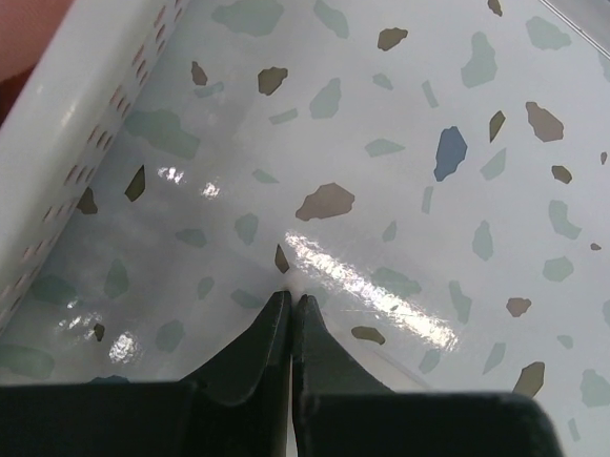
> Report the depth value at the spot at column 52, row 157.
2.4 inches
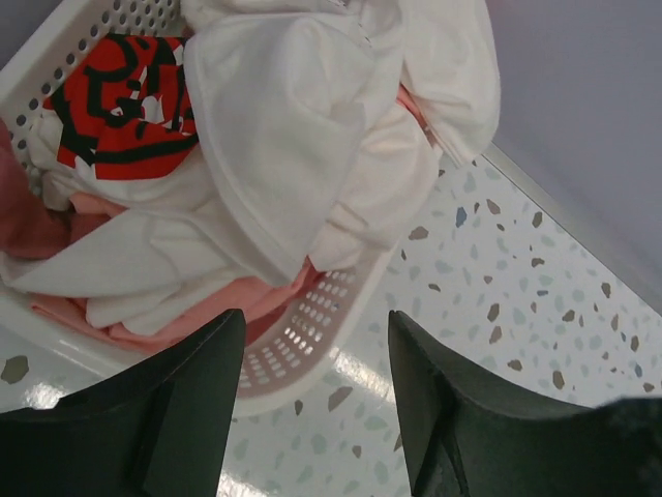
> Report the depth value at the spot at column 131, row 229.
8.4 inches
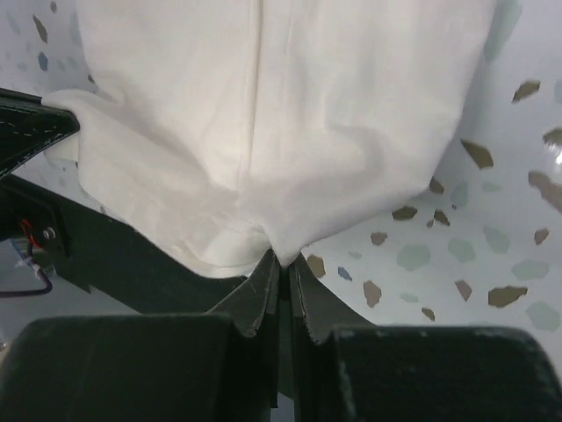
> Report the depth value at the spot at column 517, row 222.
6.4 inches
